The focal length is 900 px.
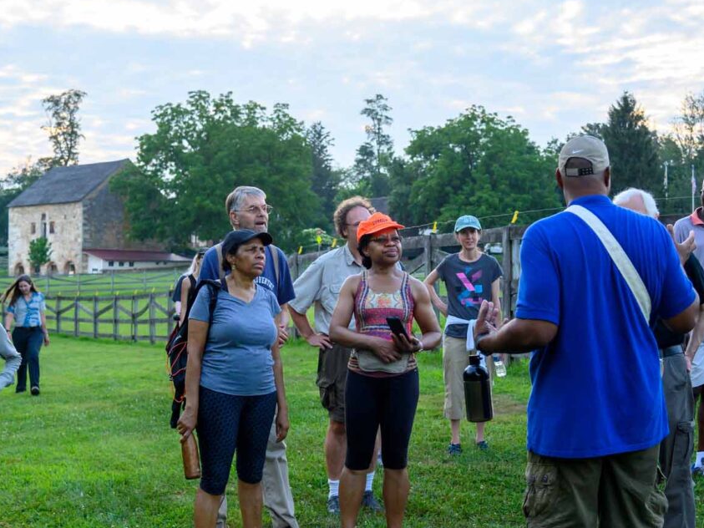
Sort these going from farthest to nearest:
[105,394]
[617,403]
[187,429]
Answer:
[105,394] > [187,429] > [617,403]

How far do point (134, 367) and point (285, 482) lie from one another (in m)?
13.3

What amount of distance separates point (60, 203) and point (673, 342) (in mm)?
74868

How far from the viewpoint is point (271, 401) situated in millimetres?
4911

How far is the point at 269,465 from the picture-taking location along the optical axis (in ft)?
17.6

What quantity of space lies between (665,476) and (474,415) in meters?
0.97

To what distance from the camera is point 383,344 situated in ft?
16.3

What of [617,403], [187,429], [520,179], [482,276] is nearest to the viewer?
[617,403]

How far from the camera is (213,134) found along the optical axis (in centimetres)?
6156

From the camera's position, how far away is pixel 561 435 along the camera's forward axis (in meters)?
3.34

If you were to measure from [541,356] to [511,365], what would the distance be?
353 inches

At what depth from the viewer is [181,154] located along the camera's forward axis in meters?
61.5

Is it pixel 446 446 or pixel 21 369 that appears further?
pixel 21 369

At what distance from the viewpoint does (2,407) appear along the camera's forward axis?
12.5 metres

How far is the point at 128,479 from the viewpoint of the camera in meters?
7.19

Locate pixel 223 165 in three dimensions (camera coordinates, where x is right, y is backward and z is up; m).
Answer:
(-8.47, -59.90, 6.53)

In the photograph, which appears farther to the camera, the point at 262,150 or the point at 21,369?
the point at 262,150

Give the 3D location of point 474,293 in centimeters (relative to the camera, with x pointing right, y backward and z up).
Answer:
(109, -791, -26)

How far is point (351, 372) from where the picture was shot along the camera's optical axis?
5171mm

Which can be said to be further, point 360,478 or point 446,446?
point 446,446

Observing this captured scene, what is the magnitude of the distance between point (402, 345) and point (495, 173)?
176ft

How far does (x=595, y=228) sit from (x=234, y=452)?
250 cm

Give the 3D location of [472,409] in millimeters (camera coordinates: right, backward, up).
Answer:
(613, -4548, -742)
